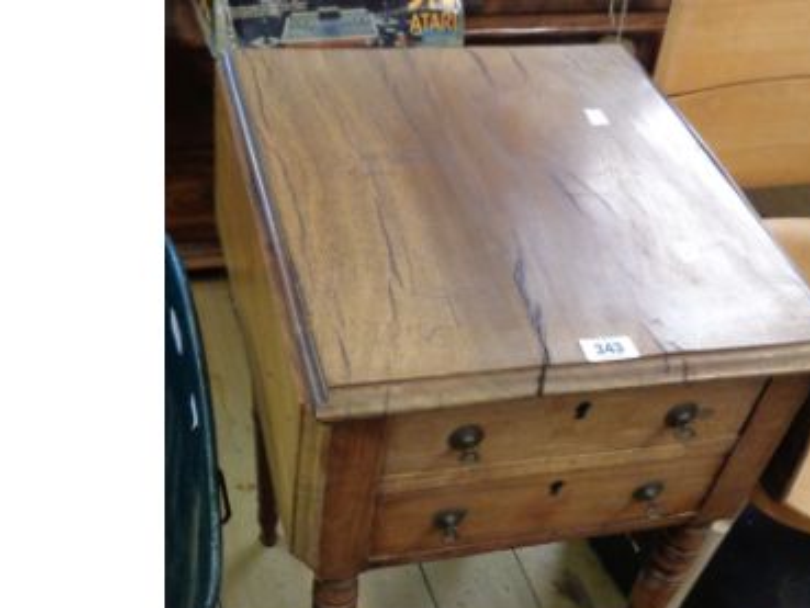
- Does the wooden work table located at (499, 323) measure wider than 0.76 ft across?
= yep
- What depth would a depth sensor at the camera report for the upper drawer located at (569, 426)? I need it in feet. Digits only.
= 4.5
